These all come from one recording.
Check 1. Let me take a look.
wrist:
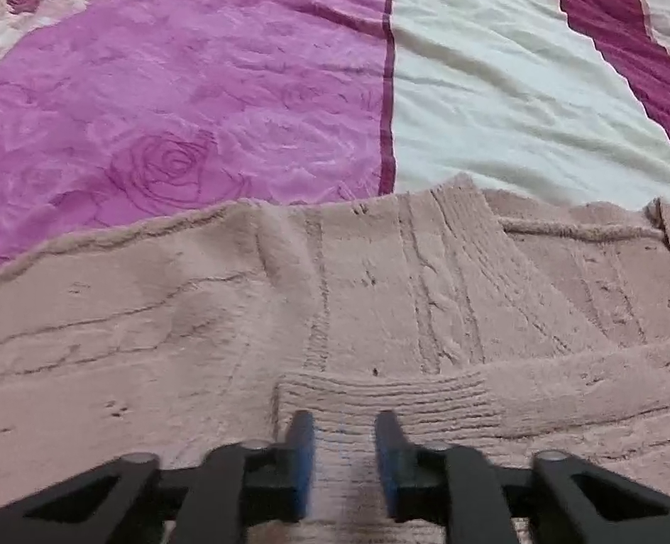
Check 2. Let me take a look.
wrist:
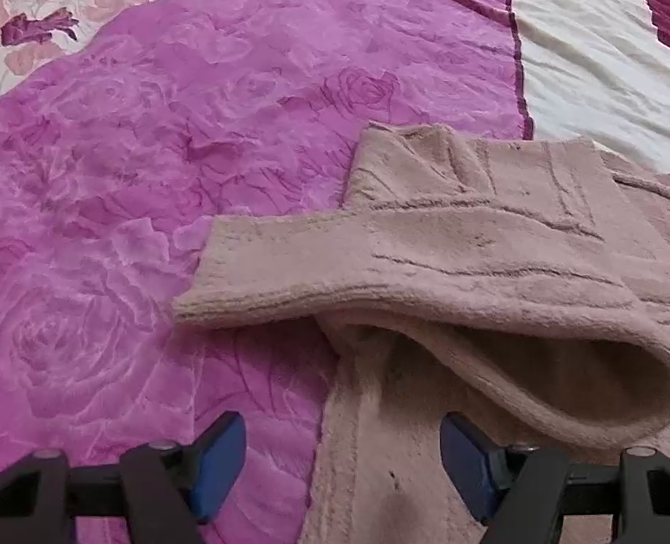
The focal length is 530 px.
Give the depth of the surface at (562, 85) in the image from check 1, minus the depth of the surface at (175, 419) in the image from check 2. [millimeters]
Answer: 300 mm
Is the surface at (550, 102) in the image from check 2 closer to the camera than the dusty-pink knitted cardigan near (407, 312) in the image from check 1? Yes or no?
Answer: No
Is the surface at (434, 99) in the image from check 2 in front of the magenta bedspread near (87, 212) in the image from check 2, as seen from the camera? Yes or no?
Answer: No
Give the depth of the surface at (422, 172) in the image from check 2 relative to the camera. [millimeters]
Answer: Roughly 304 mm
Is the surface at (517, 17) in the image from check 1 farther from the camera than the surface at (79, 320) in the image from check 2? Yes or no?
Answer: Yes
